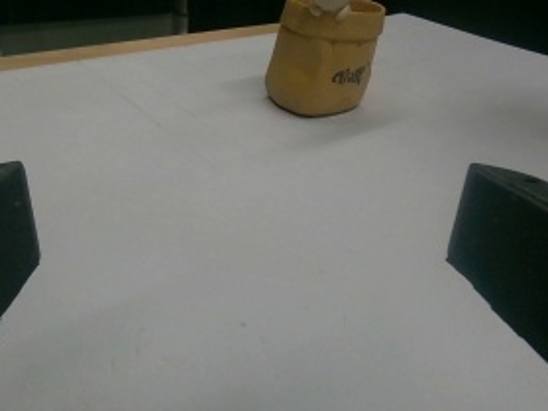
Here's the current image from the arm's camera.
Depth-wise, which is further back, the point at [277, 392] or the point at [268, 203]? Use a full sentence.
Comparing the point at [268, 203] and the point at [277, 392], the more distant object is the point at [268, 203].
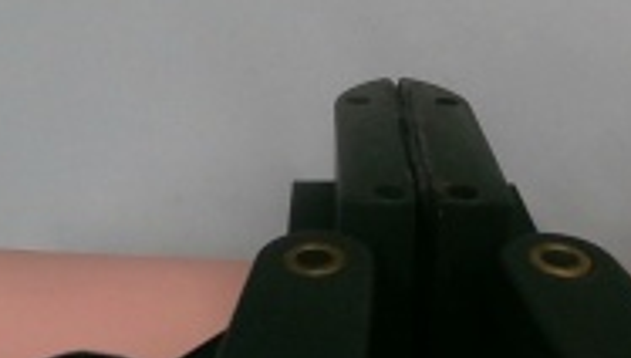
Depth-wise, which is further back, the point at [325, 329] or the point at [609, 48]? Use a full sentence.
Comparing the point at [609, 48] and the point at [325, 329], the more distant object is the point at [609, 48].
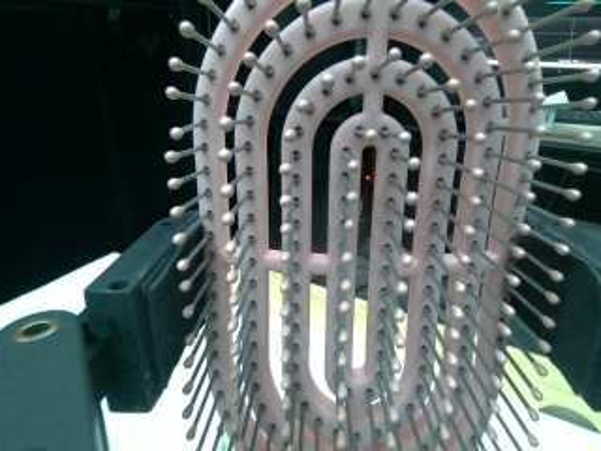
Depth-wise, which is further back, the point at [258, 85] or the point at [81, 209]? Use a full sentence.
Comparing the point at [81, 209] and the point at [258, 85], the more distant object is the point at [81, 209].
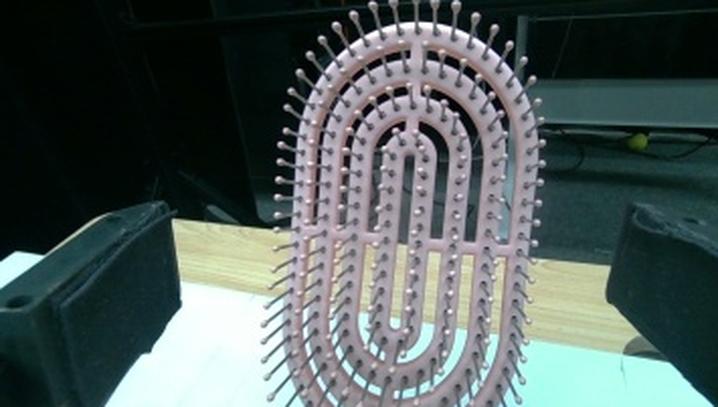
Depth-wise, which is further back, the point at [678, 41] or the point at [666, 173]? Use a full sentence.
Comparing the point at [666, 173] and the point at [678, 41], the more distant object is the point at [666, 173].
